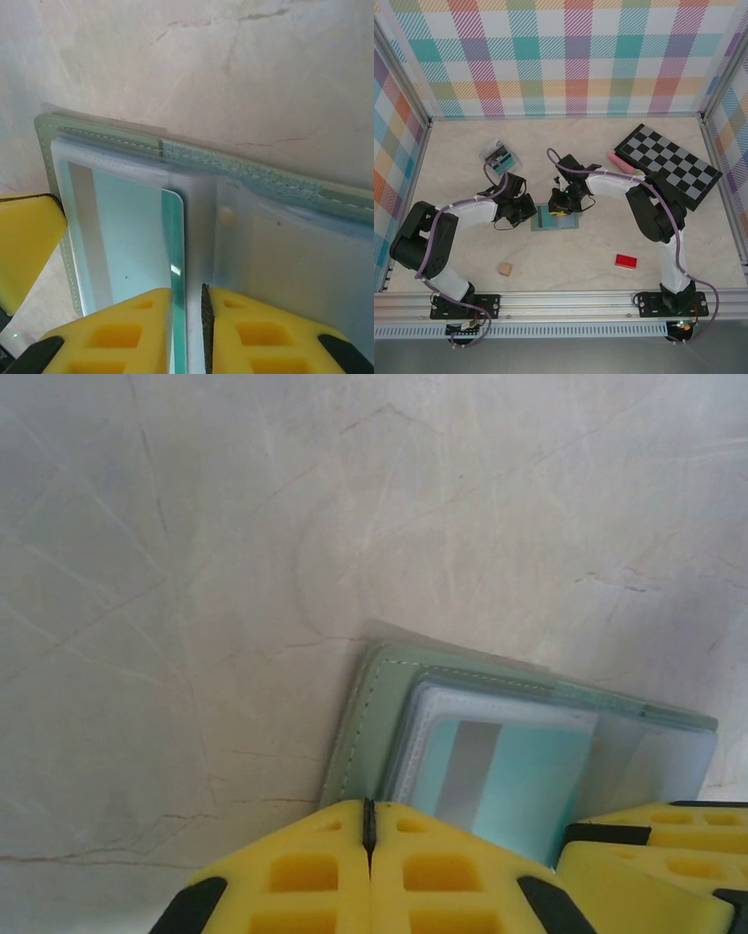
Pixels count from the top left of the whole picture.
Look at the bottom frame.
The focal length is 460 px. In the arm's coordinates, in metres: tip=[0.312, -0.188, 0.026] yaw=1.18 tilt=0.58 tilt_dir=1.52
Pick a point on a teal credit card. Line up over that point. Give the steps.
Teal credit card: at (526, 771)
Going straight down, the gripper lands at: (351, 808)
Error right in the image ≈ 0.044 m
Error up in the image ≈ 0.000 m
Image right, in the arm's axes = (cos(yaw), sin(yaw)) = (cos(1.18), sin(1.18)) = (0.381, 0.925)
Image up, in the arm's axes = (-sin(yaw), cos(yaw)) = (-0.925, 0.381)
Move = error right * image right + error up * image up = 0.044 * (0.381, 0.925) + 0.000 * (-0.925, 0.381) = (0.017, 0.041) m
Target = tip + move = (0.312, -0.188) + (0.017, 0.041) = (0.329, -0.147) m
Distance to move = sqrt(0.017^2 + 0.041^2) = 0.044 m
Lined up to begin with (within 0.02 m)? 0.044 >= 0.02, so no
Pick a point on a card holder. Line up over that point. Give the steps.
Card holder: at (372, 725)
Going straight down, the gripper lands at: (351, 808)
Error right in the image ≈ 0.002 m
Error up in the image ≈ 0.020 m
Image right, in the arm's axes = (cos(yaw), sin(yaw)) = (cos(1.18), sin(1.18)) = (0.381, 0.925)
Image up, in the arm's axes = (-sin(yaw), cos(yaw)) = (-0.925, 0.381)
Move = error right * image right + error up * image up = 0.002 * (0.381, 0.925) + 0.020 * (-0.925, 0.381) = (-0.018, 0.009) m
Target = tip + move = (0.312, -0.188) + (-0.018, 0.009) = (0.294, -0.179) m
Distance to move = sqrt((-0.018)^2 + 0.009^2) = 0.02012 m
Lined up to begin with (within 0.02 m)? 0.02012 >= 0.02, so no
